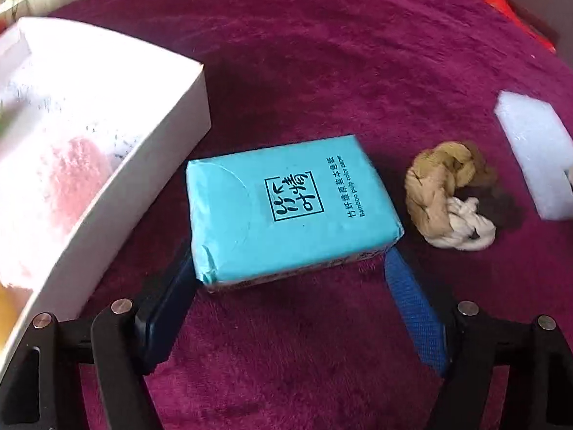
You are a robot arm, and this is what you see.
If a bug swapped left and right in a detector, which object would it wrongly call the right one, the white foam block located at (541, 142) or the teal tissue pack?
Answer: the teal tissue pack
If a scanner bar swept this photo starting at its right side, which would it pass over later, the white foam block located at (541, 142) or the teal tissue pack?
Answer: the teal tissue pack
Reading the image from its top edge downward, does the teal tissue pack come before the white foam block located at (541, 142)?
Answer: no
